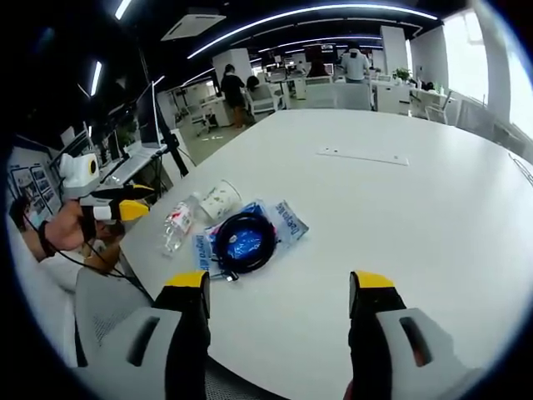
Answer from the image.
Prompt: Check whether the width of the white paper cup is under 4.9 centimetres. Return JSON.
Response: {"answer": false}

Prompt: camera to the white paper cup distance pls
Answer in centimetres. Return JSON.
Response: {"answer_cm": 37.0}

